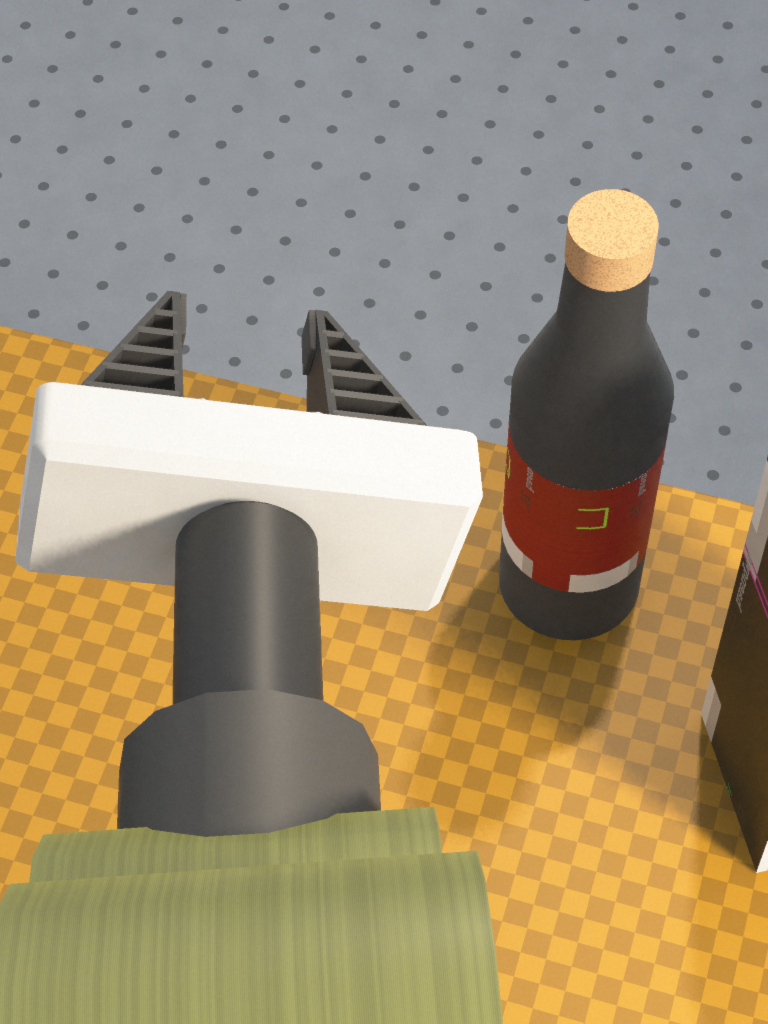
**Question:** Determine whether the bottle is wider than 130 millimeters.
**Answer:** no

